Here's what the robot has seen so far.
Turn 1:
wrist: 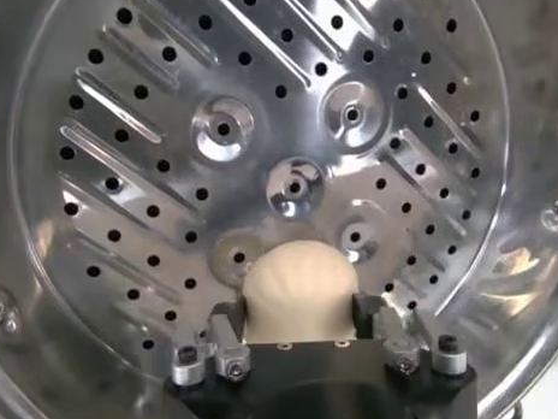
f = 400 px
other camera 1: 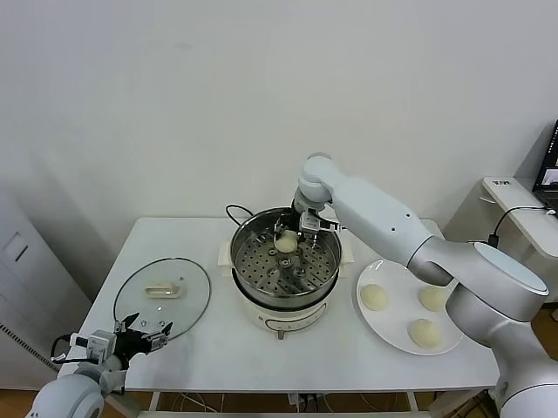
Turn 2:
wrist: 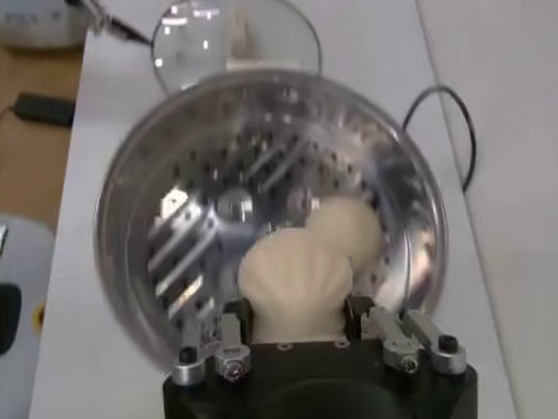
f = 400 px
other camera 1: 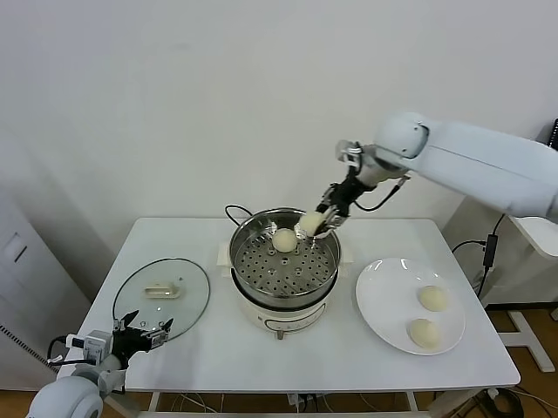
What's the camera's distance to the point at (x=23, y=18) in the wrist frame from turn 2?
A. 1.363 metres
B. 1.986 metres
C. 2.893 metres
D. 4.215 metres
A
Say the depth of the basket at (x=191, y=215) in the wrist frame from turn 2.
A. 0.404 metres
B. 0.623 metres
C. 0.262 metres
A
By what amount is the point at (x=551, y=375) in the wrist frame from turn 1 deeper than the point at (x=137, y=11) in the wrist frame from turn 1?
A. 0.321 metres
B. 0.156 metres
A
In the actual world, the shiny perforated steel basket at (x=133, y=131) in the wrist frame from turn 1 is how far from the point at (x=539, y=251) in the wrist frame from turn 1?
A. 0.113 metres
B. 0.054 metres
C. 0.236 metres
C
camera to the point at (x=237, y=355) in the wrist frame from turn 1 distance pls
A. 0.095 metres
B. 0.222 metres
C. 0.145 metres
C
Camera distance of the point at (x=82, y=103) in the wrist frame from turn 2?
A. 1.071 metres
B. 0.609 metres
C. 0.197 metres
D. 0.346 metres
B
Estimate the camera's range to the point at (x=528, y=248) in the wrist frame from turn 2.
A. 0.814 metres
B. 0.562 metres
B
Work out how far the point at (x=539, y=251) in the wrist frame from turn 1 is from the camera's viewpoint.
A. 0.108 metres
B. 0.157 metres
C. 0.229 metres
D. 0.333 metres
C
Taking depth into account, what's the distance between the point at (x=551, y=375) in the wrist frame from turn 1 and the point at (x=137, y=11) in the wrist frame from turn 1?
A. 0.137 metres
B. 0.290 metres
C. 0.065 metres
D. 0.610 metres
D
